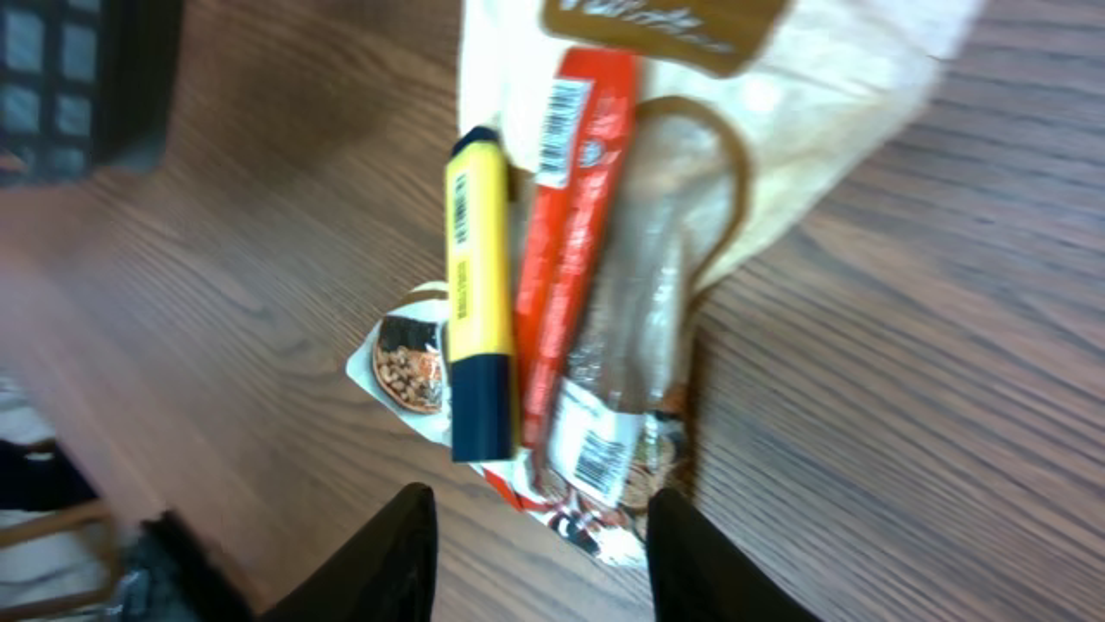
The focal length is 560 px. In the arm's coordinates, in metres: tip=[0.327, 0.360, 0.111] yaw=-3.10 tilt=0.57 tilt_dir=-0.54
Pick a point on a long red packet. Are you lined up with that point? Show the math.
Long red packet: at (589, 118)
Where the gripper would land: (706, 371)
Offset right in the picture: about -0.027 m
Offset up in the picture: about 0.081 m
Picture right, in the arm's axes = (cos(yaw), sin(yaw)) = (cos(-3.10), sin(-3.10)) = (-0.999, -0.042)
Picture up, in the arm's axes = (-sin(yaw), cos(yaw)) = (0.042, -0.999)
Move = offset right * picture right + offset up * picture up = -0.027 * (-0.999, -0.042) + 0.081 * (0.042, -0.999) = (0.030, -0.080) m
Target = tip + move = (0.327, 0.360) + (0.030, -0.080) = (0.357, 0.280) m
Distance to move = sqrt(0.030^2 + (-0.080)^2) = 0.085 m
Lined up (within 0.02 m)? 0.085 >= 0.02, so no
